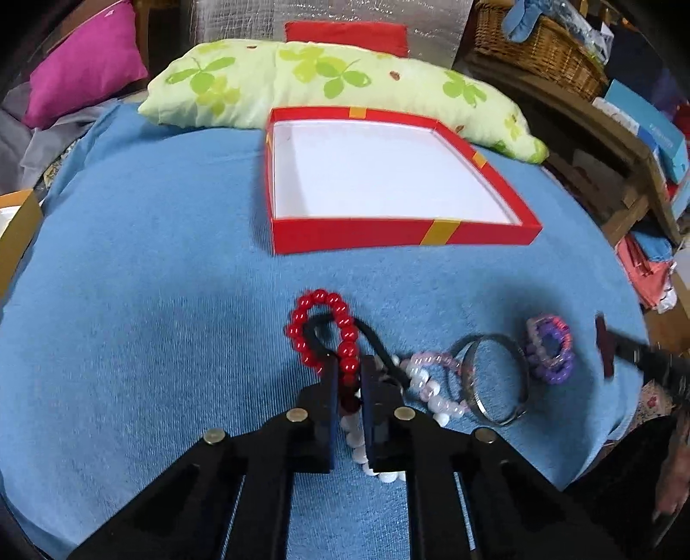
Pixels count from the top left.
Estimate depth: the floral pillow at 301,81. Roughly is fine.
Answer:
I'd estimate 30 cm.
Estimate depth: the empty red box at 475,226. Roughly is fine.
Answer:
I'd estimate 19 cm.
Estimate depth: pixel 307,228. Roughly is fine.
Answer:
I'd estimate 17 cm.
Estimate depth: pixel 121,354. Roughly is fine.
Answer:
I'd estimate 12 cm.
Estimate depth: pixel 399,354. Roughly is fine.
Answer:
I'd estimate 15 cm.
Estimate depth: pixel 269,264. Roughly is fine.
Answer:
I'd estimate 18 cm.
